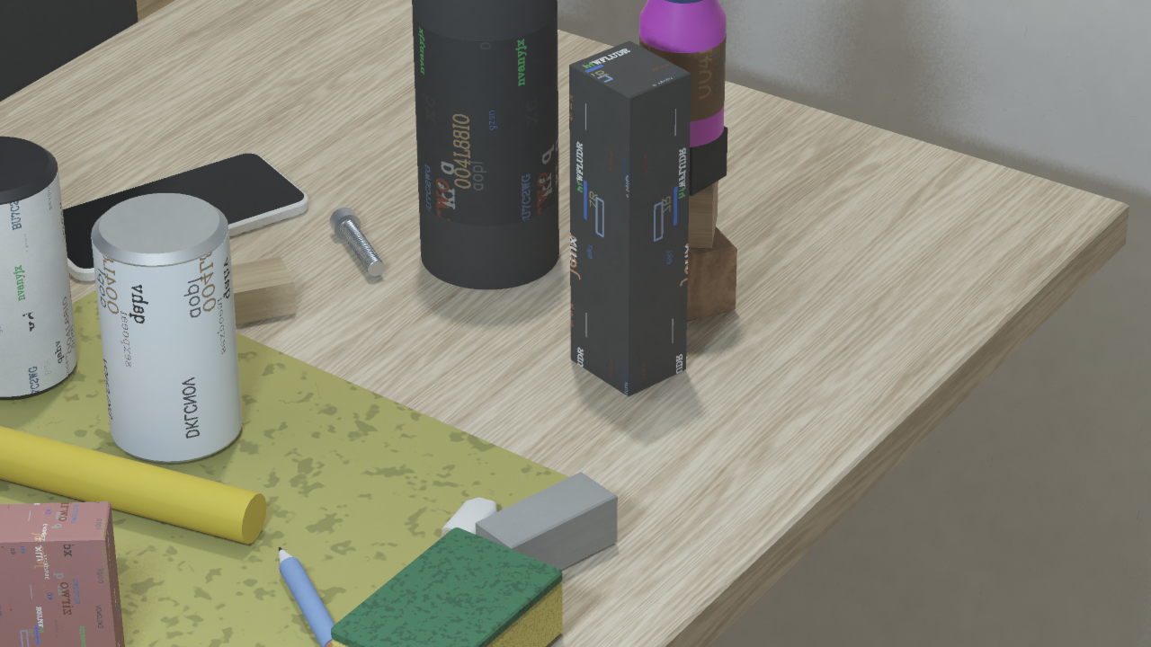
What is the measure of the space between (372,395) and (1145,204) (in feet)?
1.738

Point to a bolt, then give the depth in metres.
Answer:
[356, 240], 1.761 metres

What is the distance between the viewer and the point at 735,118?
190.2 centimetres

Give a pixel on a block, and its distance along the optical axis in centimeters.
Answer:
(557, 522), 150.9 centimeters

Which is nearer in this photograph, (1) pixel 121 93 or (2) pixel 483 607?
(2) pixel 483 607

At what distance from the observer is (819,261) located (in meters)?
1.764

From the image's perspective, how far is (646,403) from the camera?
1.646 m

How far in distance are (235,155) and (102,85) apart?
0.135 meters

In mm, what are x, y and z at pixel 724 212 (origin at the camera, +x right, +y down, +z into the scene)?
(83, -62, 1809)

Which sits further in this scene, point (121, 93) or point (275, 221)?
point (121, 93)

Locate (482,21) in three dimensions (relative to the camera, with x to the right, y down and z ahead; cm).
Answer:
(-4.8, -15.5, 165.4)

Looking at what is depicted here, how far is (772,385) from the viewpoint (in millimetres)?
1659

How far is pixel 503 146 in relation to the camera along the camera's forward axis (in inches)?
66.68

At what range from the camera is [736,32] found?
80.35 inches

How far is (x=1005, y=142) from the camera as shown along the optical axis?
1960 millimetres

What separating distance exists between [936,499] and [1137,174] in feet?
1.002

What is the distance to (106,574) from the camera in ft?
4.639

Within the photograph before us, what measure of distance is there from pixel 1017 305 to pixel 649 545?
0.966 ft

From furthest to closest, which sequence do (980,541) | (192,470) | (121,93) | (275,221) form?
(980,541) → (121,93) → (275,221) → (192,470)
